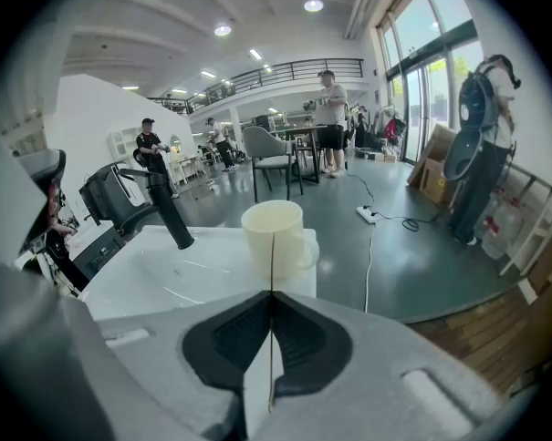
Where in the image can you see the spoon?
[272, 261]

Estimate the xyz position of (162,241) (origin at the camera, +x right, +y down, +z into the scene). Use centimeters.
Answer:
(-32.2, 6.0, 32.1)

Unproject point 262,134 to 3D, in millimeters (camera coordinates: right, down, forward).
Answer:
(-110, -708, 1015)

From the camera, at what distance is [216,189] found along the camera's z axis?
93.73 inches

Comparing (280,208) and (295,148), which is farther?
(295,148)

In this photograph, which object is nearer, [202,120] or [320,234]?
[320,234]

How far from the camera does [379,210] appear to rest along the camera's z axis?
1.126 meters

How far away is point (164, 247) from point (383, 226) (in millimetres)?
1332

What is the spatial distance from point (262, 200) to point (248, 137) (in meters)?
0.746

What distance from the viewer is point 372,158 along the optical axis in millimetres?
3081

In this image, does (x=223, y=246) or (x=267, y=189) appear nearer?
(x=223, y=246)

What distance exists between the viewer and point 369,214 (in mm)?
1062

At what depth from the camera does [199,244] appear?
0.972 ft

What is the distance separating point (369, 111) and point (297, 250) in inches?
237.39

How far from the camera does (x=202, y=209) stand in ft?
5.776

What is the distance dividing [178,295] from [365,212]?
52.95 inches

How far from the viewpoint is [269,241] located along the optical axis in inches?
6.17

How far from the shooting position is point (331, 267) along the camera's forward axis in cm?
74.0
